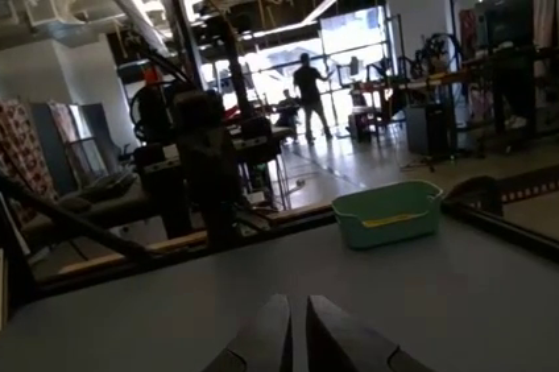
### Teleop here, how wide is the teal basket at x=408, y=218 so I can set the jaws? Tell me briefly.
Just about 149 mm.

